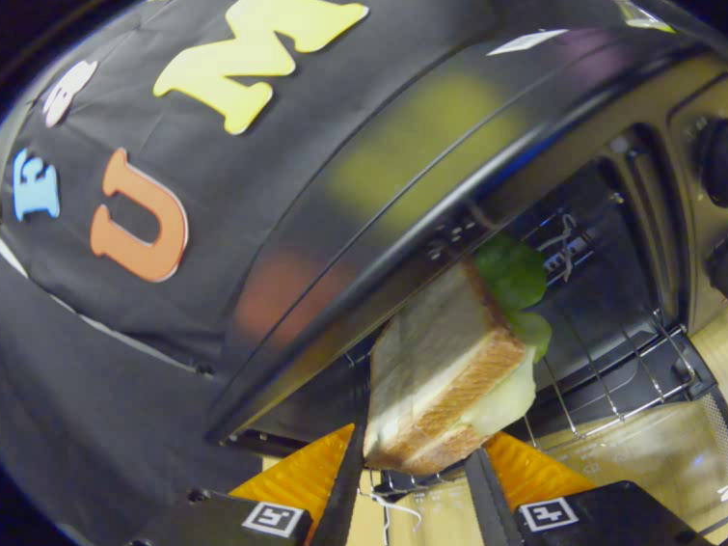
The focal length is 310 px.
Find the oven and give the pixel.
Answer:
(402,204)

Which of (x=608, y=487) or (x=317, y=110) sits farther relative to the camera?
(x=317, y=110)

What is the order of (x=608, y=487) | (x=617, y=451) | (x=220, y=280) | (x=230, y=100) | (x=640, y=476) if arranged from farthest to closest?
(x=220, y=280)
(x=230, y=100)
(x=617, y=451)
(x=640, y=476)
(x=608, y=487)

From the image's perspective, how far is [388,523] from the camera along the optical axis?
19.9 cm

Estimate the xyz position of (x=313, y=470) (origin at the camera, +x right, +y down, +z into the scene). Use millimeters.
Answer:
(-23, 83, 93)

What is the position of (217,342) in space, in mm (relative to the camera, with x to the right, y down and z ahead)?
(-377, 188, 704)

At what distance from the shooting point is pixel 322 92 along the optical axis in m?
0.433

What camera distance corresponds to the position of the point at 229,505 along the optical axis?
5.9cm

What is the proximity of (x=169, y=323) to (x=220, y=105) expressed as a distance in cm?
59.3

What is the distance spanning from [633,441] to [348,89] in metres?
0.603

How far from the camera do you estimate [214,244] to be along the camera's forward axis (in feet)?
1.896

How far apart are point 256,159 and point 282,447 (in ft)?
1.661

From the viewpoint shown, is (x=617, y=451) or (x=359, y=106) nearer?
(x=617, y=451)

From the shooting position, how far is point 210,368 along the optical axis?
0.757m

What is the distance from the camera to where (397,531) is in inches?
7.33

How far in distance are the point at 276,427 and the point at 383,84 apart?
53.9 cm

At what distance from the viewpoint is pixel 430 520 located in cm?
17.6

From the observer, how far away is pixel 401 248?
0.075 m
